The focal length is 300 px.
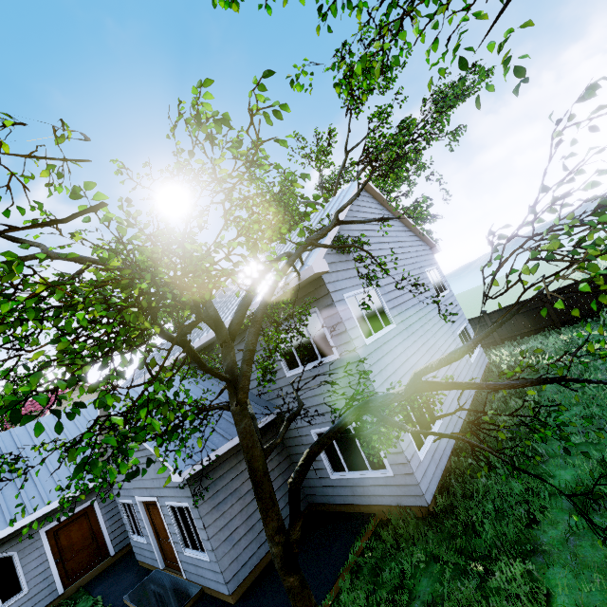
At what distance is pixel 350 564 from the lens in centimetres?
657

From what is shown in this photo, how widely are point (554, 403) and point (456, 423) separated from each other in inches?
109

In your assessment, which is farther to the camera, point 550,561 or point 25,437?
point 25,437

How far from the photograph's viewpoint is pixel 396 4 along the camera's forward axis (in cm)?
461

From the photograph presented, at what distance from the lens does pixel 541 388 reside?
10070 millimetres

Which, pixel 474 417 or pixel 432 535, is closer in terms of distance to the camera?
pixel 432 535

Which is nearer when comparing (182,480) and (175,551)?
(182,480)

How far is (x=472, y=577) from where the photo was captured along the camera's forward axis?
500cm

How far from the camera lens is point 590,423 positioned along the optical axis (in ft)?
7.73

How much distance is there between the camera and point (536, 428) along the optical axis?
276 cm

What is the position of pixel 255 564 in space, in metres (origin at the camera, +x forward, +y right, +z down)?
(7.36, -1.16, 6.34)

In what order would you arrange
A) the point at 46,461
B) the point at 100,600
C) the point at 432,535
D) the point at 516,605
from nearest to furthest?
the point at 516,605
the point at 432,535
the point at 100,600
the point at 46,461

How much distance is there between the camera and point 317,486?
8742 millimetres

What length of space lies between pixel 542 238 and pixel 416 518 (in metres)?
7.32

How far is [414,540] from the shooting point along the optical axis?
6211mm

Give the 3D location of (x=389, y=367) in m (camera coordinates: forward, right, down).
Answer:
(7.89, 2.23, 1.67)

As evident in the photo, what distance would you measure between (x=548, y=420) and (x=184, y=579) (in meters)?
10.8

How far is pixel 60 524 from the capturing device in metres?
11.1

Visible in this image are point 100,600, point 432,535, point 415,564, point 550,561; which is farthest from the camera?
point 100,600

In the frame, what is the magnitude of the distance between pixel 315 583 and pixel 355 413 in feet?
19.6

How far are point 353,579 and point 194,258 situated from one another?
7.42 meters

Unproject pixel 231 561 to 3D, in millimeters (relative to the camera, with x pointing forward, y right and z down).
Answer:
(7047, -1663, 6001)

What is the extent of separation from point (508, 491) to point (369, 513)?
3311 mm
